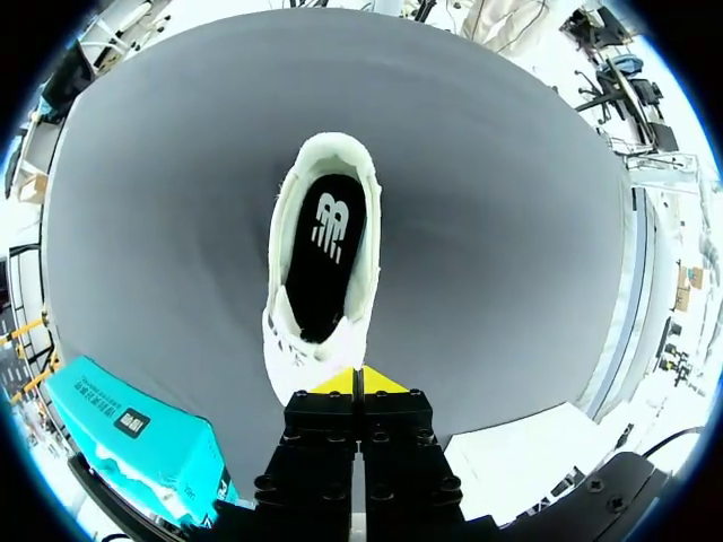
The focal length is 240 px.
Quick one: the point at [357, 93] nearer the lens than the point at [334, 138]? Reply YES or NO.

NO

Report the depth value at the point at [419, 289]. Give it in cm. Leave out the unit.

26.7

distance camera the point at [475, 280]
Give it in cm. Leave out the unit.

27.4

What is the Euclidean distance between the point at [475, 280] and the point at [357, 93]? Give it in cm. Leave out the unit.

27.1

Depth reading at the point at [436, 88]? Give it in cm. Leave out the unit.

22.8

